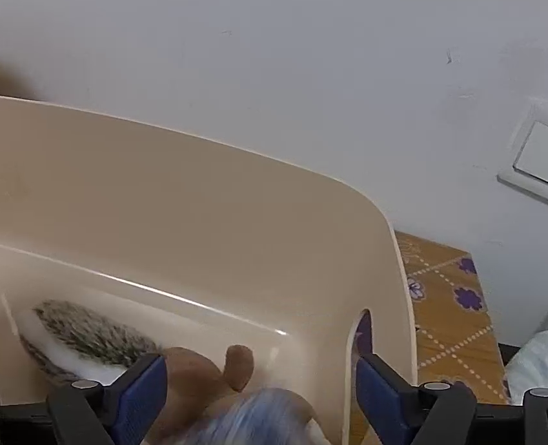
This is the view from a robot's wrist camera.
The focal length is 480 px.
The distance between the lens and the surface at 436,199 is 46.1 centimetres.
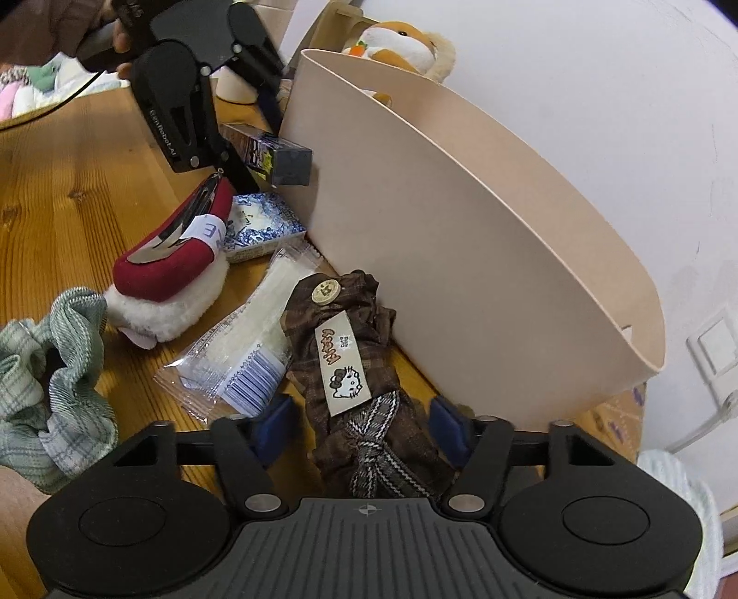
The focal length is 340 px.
The distance between the lens and the surface at 590,457 is 7.0 centimetres.
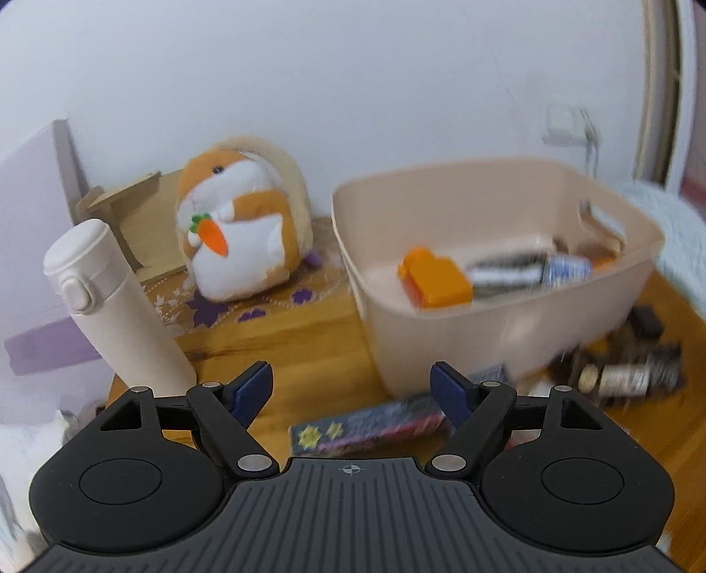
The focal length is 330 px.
The distance between the lens and the surface at 584,130 is 51.0 centimetres.
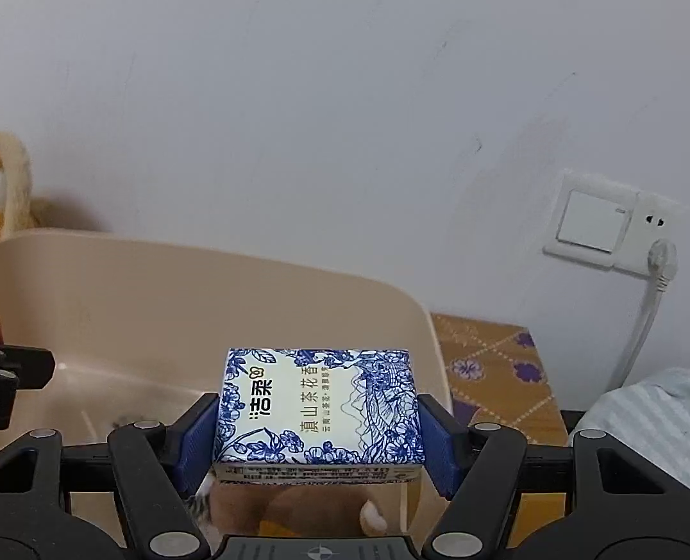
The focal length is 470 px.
The distance between the lens and the surface at 86,414 is 30.2 centimetres.
